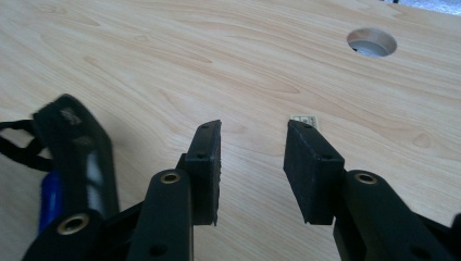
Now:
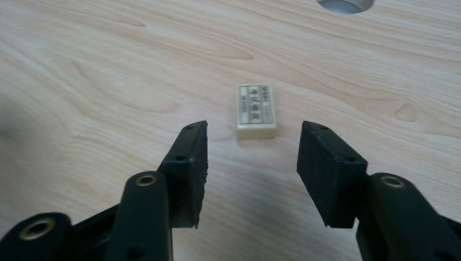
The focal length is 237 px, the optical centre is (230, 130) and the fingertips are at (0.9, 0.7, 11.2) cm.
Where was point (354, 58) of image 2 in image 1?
[380, 94]
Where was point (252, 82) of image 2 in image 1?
[301, 112]
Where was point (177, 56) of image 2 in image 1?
[240, 88]
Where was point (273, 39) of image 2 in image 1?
[315, 77]
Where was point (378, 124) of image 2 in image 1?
[399, 149]
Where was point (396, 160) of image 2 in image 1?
[413, 176]
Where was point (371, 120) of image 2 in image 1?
[393, 145]
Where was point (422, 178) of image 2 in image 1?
[433, 191]
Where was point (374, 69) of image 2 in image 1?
[396, 104]
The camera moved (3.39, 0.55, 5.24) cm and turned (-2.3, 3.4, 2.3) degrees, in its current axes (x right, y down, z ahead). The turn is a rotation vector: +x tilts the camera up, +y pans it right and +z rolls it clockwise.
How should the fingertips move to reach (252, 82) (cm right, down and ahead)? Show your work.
Same point in image 1: (301, 112)
Lens distortion: small
Corrected for the turn = (301, 112) rotated by (2.3, -3.4, -2.3) degrees = (285, 100)
Parallax in x = 285 − 252 = 33 px
Pixels from centre = 285 − 230 = 55 px
Depth = (focal length × move right − pixels from centre × move ahead) ÷ parallax = (237 × 3.39 − 55 × 5.24) ÷ 33 = (803.43 − 288.2) ÷ 33 = 515.23 ÷ 33 = 15.6 cm
Right of the camera = (x − centre x) × depth ÷ focal length = (252 − 230) × 15.6 ÷ 237 = 1.4 cm
Down from the camera = (y − centre y) × depth ÷ focal length = (82 − 130) × 15.6 ÷ 237 = -3.2 cm
Offset = (right, down, depth) − fingertips = (1.4, -3.2, 15.6) − (0.9, 0.7, 11.2) = (0.5, -3.9, 4.4) cm
Between the fingers? no
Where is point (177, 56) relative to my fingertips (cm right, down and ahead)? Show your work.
Same point in image 1: (240, 88)
Lens distortion: small
Corrected for the turn = (240, 88) rotated by (2.3, -3.4, -2.3) degrees = (224, 78)
Parallax in x = 224 − 177 = 47 px
Pixels from centre = 224 − 230 = -6 px
Depth = (focal length × move right − pixels from centre × move ahead) ÷ parallax = (237 × 3.39 − (-6) × 5.24) ÷ 47 = (803.43 − (-31.44)) ÷ 47 = 834.87 ÷ 47 = 17.8 cm
Right of the camera = (x − centre x) × depth ÷ focal length = (177 − 230) × 17.8 ÷ 237 = -4.0 cm
Down from the camera = (y − centre y) × depth ÷ focal length = (56 − 130) × 17.8 ÷ 237 = -5.6 cm
Offset = (right, down, depth) − fingertips = (-4.0, -5.6, 17.8) − (0.9, 0.7, 11.2) = (-4.9, -6.3, 6.6) cm
Between the fingers? no
